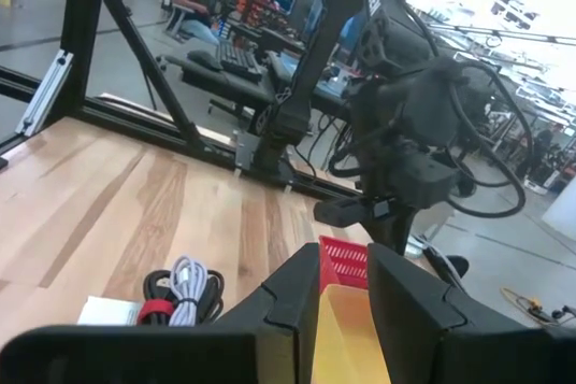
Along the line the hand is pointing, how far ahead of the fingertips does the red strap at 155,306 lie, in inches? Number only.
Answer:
5.2
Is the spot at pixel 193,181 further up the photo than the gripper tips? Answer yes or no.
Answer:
Yes.
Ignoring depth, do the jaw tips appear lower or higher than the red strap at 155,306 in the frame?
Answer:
Higher.
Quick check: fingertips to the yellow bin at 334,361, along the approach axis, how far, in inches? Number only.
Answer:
6.3
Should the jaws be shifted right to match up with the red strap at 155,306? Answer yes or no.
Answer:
No.
